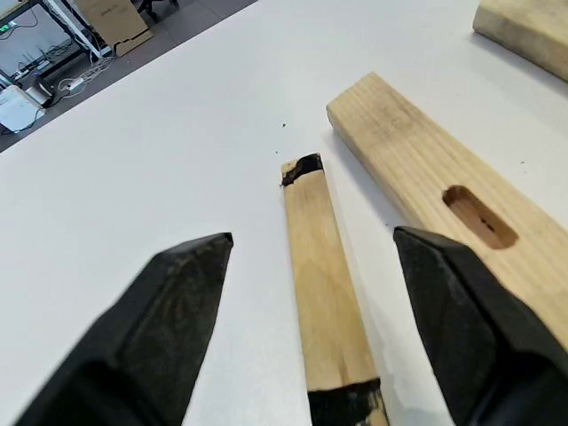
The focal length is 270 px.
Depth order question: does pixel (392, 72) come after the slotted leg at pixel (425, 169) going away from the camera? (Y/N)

Y

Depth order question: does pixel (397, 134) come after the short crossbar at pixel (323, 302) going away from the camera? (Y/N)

Y

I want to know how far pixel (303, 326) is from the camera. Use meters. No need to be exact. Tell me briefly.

From the viewpoint of this photo, pixel (303, 326) is 0.12 m away.

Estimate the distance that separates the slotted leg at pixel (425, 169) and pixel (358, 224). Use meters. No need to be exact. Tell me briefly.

The slotted leg at pixel (425, 169) and pixel (358, 224) sit about 0.05 m from each other.

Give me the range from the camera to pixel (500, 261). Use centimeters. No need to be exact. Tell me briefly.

From the lens, pixel (500, 261) is about 11 cm away.

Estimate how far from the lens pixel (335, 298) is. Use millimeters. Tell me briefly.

In this image, the depth of pixel (335, 298) is roughly 126 mm.

